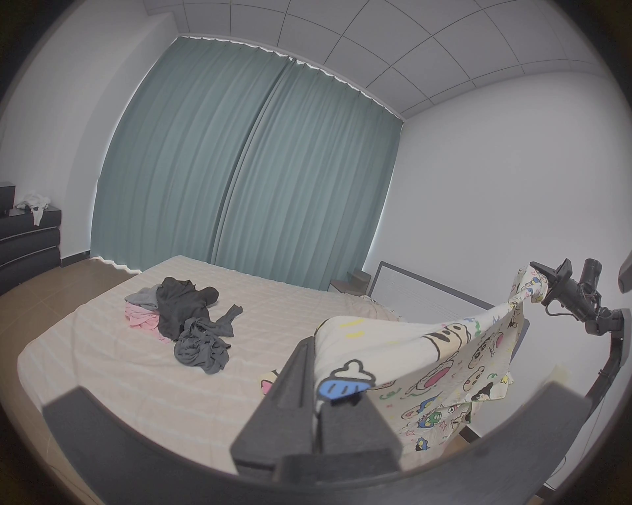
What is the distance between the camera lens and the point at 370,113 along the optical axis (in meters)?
1.75

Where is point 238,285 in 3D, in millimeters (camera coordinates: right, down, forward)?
(-554, 237, 1142)

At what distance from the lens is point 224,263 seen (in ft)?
5.21

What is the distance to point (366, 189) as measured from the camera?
6.358ft

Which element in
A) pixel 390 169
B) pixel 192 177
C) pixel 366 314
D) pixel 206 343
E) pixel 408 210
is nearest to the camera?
pixel 206 343

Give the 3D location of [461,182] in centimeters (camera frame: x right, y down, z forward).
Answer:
(121.7, -58.8, 107.5)

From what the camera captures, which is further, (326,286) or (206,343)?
(326,286)

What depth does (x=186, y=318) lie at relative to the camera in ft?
1.69

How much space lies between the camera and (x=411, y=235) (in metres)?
1.52

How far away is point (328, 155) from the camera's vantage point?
170.5 centimetres

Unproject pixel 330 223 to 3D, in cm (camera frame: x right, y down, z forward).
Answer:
(16.5, -33.3, 188.0)

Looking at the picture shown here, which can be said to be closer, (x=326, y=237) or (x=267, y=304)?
(x=267, y=304)

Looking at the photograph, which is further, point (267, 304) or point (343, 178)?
point (343, 178)

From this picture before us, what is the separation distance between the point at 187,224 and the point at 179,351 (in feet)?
4.74

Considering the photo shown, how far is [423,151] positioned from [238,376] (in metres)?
2.39

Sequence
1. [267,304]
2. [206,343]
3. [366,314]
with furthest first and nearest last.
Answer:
[366,314], [267,304], [206,343]

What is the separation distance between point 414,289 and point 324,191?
1.32 m

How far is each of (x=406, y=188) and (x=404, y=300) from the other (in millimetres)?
1232

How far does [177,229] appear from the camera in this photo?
4.570ft

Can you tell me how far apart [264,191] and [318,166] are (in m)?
0.64

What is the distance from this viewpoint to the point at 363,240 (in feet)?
6.79

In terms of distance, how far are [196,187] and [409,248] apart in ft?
7.02

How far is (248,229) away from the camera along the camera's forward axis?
1.61 m
